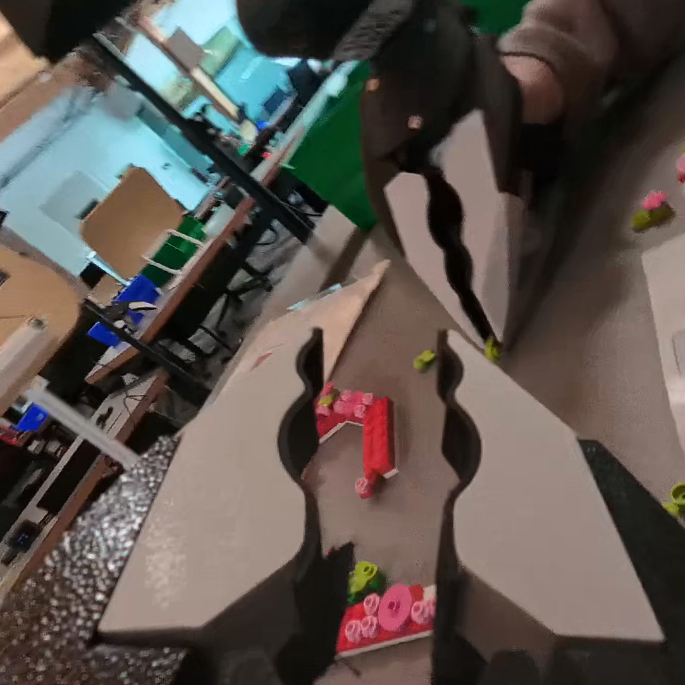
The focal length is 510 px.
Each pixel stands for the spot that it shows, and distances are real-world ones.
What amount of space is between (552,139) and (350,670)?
0.272 meters

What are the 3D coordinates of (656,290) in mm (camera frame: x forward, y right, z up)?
(193, 123, 19)

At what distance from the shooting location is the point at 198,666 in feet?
0.201

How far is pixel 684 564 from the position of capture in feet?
0.216

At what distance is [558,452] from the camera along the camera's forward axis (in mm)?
87

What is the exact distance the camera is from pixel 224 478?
8.5cm

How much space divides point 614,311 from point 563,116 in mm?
134

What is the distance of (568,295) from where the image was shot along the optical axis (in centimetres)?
23.1

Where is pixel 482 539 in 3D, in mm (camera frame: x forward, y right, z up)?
(71, 21, -29)

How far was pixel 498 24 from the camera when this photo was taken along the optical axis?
1.293 feet

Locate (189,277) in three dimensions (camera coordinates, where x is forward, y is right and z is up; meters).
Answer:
(1.738, -0.495, 0.198)

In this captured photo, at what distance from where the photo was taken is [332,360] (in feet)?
1.244

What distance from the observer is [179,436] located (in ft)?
0.318

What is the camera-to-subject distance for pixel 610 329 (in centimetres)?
19.9
